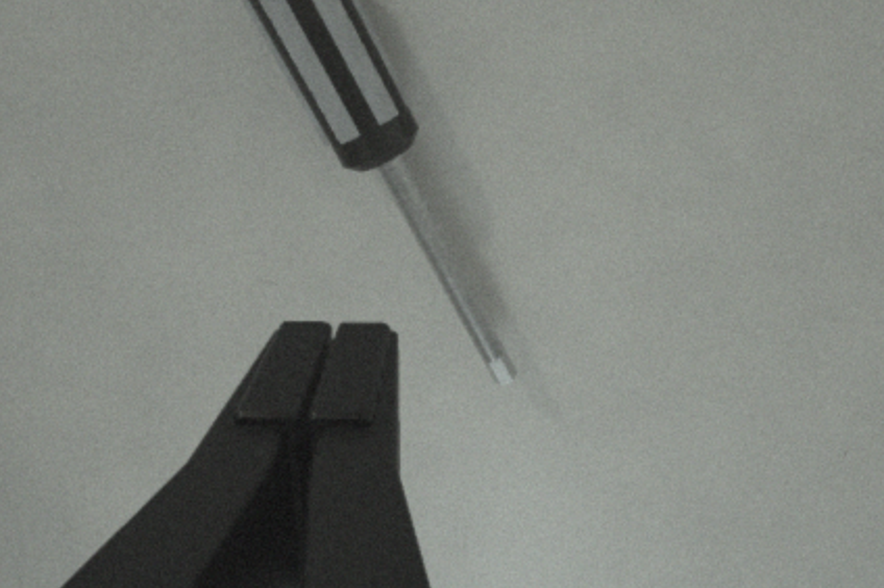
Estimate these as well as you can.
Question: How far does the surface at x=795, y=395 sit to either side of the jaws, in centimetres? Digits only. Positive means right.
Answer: 13.7

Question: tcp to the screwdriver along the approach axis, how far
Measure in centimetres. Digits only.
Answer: 8.3

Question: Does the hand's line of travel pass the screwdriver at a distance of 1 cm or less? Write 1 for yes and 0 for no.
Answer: 0

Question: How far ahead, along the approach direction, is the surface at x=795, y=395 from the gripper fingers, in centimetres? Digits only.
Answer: 11.3

